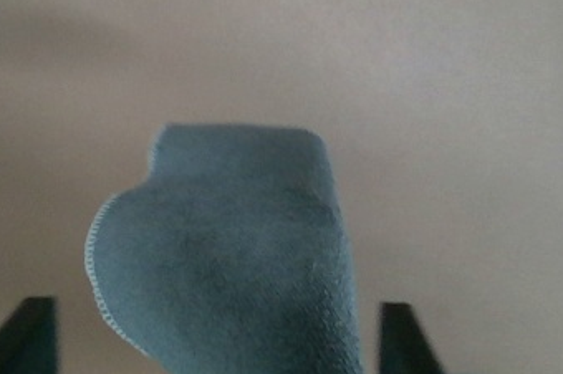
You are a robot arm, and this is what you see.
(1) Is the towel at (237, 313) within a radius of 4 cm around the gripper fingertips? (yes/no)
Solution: Yes.
